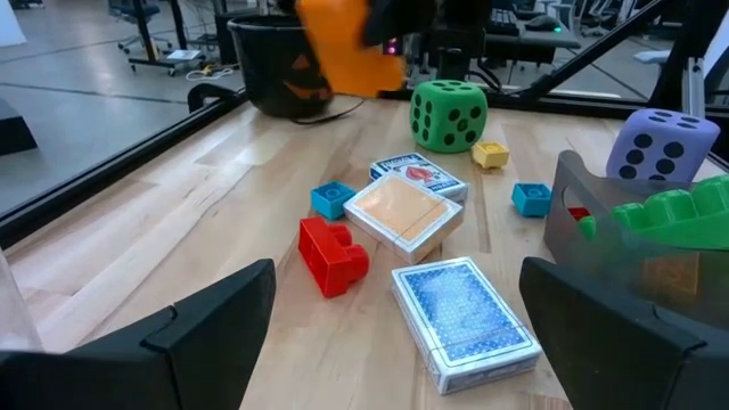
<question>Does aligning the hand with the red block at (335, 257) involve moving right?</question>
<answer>no</answer>
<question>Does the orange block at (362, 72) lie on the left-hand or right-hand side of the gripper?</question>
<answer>To center on the orange block at (362, 72), the arm must translate left.</answer>
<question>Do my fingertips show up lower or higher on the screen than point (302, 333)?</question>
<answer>The fingertips are higher in the image.</answer>
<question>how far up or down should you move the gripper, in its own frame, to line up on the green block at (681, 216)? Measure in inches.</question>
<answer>The gripper's vertical error to the green block at (681, 216), expressed in its own frame, is 1.3 in down.</answer>
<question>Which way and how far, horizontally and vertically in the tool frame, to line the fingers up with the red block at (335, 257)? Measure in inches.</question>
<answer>To center the red block at (335, 257) on the tool axis, the gripper moves 1.4 in left and 2.9 in down.</answer>
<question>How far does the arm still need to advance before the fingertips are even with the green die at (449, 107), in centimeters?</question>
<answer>The gripper's remaining advance to be level with the green die at (449, 107) is 38.4 cm.</answer>
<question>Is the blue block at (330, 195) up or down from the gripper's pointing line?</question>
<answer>For pointing at the blue block at (330, 195), the required vertical shift in the tool frame is down.</answer>
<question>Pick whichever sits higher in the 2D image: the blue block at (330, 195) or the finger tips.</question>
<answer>The blue block at (330, 195) is higher in the 2D image.</answer>
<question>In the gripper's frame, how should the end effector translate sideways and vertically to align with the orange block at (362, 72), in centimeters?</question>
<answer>In the gripper's frame, pointing the fingers straight at the orange block at (362, 72) calls for a shift of 1.5 cm left and 5.7 cm up.</answer>
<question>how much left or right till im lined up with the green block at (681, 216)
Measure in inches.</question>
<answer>The left-right offset of the green block at (681, 216) with respect to the end effector is 7.8 in right.</answer>
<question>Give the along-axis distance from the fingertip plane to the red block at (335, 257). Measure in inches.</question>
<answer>The fingertips would draw level with the red block at (335, 257) after a forward move of 5.8 in.</answer>
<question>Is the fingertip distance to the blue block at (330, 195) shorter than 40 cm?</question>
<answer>yes</answer>
